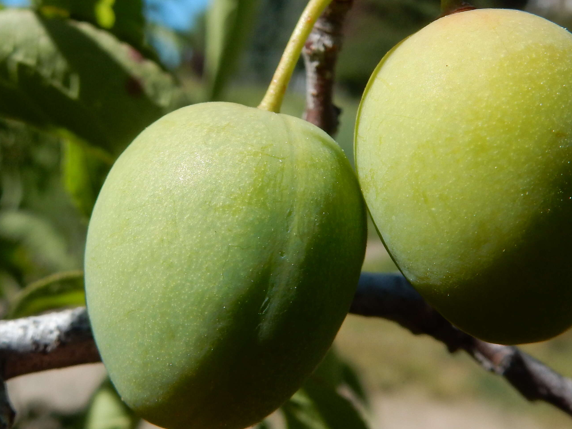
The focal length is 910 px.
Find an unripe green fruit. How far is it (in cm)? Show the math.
Position in the image: (222, 265)
Edge pixels: (170, 428), (268, 111)
Span in the image = √((268 - 170)² + (428 - 111)²) = 332 px
Real span ≈ 3.7 cm
Distance = focal length · real span / span in the image = 910 · 3.7 / 332 = 10.1 cm
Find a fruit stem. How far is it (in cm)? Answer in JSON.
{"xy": [306, 22], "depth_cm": 11.7}
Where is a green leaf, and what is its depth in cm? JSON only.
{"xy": [25, 73], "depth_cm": 13.6}
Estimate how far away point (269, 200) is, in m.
0.102
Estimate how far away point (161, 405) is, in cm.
10.3
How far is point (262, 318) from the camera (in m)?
0.101
